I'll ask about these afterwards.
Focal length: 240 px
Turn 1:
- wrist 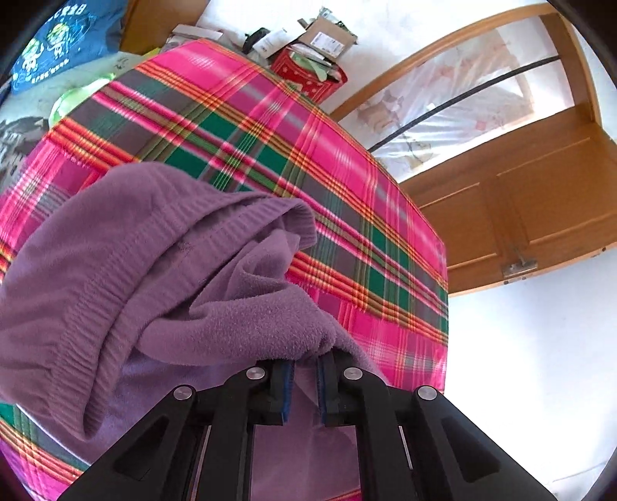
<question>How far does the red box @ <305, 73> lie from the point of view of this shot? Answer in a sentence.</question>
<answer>Relative to the camera, the red box @ <305, 73> sits at a depth of 68.7 cm.</answer>
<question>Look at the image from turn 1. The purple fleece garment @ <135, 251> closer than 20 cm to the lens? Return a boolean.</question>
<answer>True</answer>
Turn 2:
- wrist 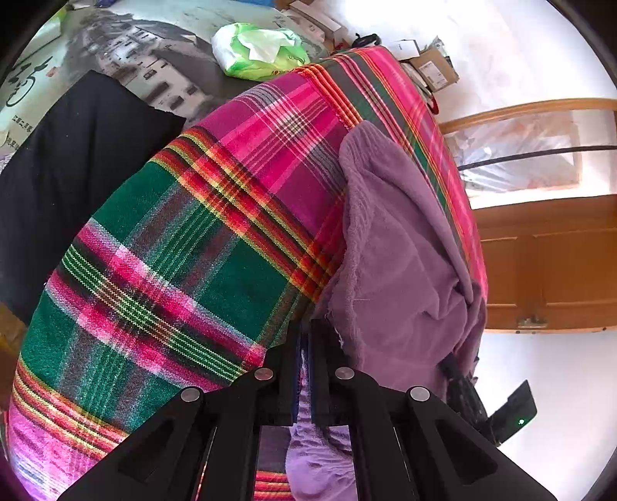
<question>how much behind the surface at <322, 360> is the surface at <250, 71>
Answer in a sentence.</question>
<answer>Along the optical axis, the surface at <250, 71> is offset behind the surface at <322, 360> by 12.2 cm.</answer>
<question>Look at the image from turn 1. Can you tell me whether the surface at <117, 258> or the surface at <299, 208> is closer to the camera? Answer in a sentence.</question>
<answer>Of the surface at <117, 258> and the surface at <299, 208>, nearest the camera position is the surface at <117, 258>.</answer>
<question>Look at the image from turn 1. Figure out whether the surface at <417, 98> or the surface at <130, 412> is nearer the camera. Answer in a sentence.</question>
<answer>Of the surface at <130, 412> and the surface at <417, 98>, the shallower in depth is the surface at <130, 412>.</answer>
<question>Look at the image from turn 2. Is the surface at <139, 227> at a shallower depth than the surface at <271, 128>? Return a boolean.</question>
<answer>True</answer>
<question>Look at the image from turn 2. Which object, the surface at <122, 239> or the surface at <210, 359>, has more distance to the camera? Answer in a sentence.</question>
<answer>Between the surface at <122, 239> and the surface at <210, 359>, the greater distance from the camera belongs to the surface at <210, 359>.</answer>
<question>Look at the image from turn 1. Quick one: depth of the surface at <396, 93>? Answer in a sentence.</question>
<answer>From the lens, the surface at <396, 93> is about 108.0 cm away.</answer>
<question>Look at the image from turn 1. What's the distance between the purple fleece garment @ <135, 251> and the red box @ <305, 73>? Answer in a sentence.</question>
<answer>A string stretched from the purple fleece garment @ <135, 251> to the red box @ <305, 73> would measure 92.5 cm.</answer>
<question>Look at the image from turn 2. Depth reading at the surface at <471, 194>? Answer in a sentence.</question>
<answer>The surface at <471, 194> lies at roughly 144.8 cm from the camera.</answer>
